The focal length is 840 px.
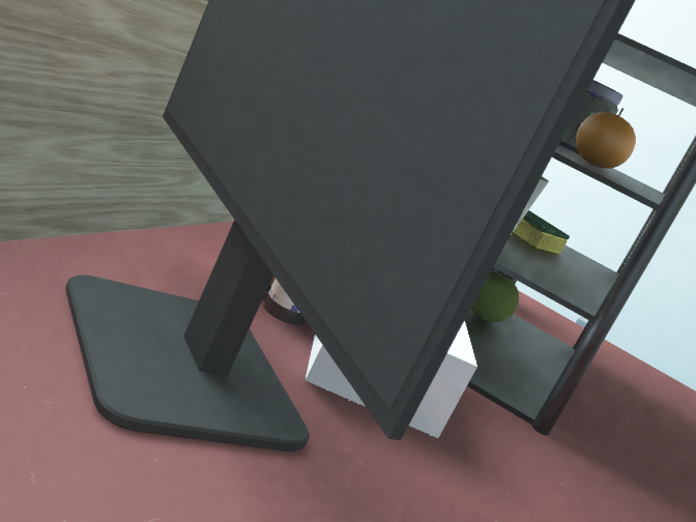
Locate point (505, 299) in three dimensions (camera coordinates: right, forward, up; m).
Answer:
(0.220, 1.159, -0.054)

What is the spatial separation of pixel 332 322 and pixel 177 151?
92.2cm

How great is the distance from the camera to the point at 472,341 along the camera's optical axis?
1079mm

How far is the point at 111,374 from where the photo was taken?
2.004ft

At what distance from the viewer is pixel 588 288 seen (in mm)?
1014

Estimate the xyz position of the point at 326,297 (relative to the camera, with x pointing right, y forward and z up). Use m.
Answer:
(-0.013, 0.516, -0.023)

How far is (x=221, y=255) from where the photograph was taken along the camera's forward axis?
69.3 centimetres

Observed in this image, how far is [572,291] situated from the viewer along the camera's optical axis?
0.950 metres

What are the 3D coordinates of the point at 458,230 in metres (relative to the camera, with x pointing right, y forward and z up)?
(0.056, 0.424, 0.015)

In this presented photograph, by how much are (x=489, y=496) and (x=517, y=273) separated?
0.896 ft

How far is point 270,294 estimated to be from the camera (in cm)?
88.0

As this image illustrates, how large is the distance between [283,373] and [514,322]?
58.4cm

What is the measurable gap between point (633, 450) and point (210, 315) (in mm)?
574

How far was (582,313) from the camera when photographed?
0.883 m

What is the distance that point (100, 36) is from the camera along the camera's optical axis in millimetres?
1077

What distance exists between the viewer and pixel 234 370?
2.302 ft

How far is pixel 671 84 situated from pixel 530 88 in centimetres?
70.4
